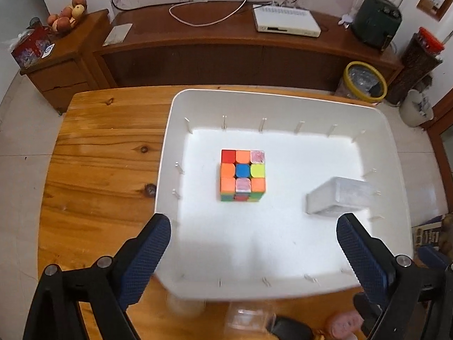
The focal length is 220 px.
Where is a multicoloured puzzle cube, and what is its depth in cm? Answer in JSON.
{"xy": [242, 169], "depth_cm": 25.9}
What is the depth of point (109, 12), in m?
0.829
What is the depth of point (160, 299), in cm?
22.6
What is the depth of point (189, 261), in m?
0.252
